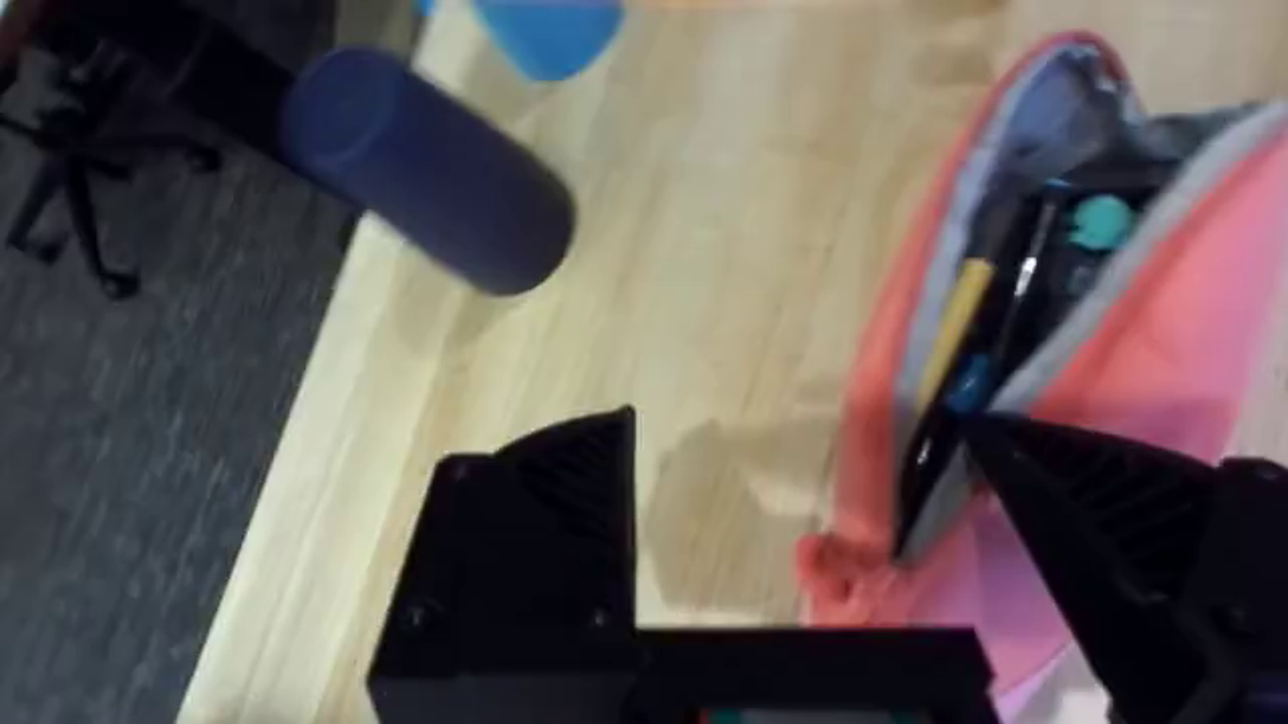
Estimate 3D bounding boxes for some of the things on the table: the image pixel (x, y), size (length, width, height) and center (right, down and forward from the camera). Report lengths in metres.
- dark blue cylindrical speaker: [377, 133], [0.066, 0.058, 0.121], [-0.086, -0.074, 0.325] m

